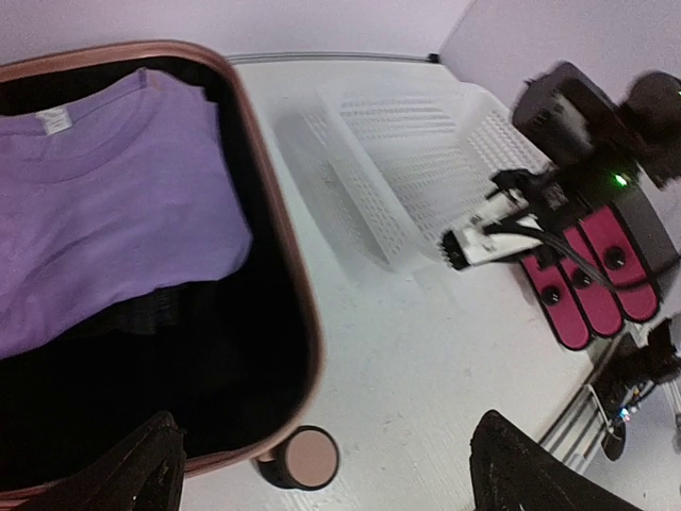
Lining up the fingers on the wheel means moving them 2.0 cm left and 16.2 cm down.
For the tool tip to get to the shirt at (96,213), move it 19.1 cm left, 0.6 cm up and 18.1 cm forward.
